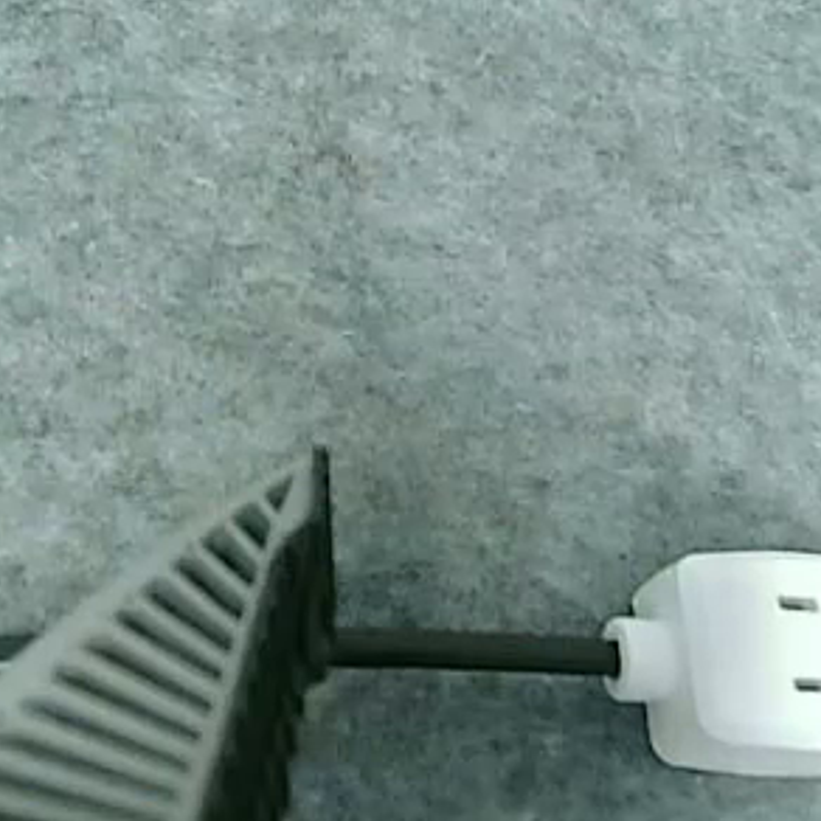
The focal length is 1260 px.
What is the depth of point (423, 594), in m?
0.190
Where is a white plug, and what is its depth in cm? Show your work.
Pixel: (768, 662)
Opposite edges: (757, 775), (765, 553)
Size in pixels = sqrt((765 - 757)^2 + (775 - 553)^2) = 222 px
Real size: about 3.1 cm
Depth = focal length * real size / size in pixels = 1260 * 3.1 / 222 = 17.6 cm
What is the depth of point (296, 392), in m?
0.201
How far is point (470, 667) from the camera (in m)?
0.183
